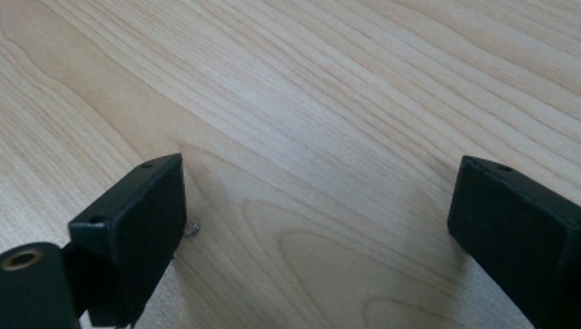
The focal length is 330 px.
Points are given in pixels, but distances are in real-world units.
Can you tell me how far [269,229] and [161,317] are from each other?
0.038 meters

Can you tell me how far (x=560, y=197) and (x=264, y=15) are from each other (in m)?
0.124

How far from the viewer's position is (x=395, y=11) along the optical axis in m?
0.145

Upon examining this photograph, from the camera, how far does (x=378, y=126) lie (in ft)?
0.385

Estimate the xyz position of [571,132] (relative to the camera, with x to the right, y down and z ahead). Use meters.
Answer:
(0.099, -0.011, 0.117)

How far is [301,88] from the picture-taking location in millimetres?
125

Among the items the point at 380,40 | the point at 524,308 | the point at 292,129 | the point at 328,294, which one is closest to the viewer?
the point at 524,308

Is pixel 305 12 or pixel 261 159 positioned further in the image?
pixel 305 12

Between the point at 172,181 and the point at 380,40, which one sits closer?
the point at 172,181

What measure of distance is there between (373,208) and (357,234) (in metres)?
0.010

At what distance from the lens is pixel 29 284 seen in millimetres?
51

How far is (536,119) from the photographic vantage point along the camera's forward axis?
0.392 ft

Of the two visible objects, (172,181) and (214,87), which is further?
(214,87)

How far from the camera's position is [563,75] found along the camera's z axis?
0.129 m

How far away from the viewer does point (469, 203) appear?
3.27 inches

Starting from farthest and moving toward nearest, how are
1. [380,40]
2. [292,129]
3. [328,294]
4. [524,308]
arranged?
[380,40] → [292,129] → [328,294] → [524,308]

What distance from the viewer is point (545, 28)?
0.462 ft

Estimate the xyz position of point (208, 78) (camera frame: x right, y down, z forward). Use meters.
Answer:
(-0.032, -0.034, 0.127)

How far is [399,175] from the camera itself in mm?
109

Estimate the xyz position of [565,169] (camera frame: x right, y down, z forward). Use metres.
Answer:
(0.091, 0.001, 0.111)

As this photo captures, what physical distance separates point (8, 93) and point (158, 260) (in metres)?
0.104

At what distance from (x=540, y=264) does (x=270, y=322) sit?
6.3cm

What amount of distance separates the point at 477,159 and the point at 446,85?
0.170 feet
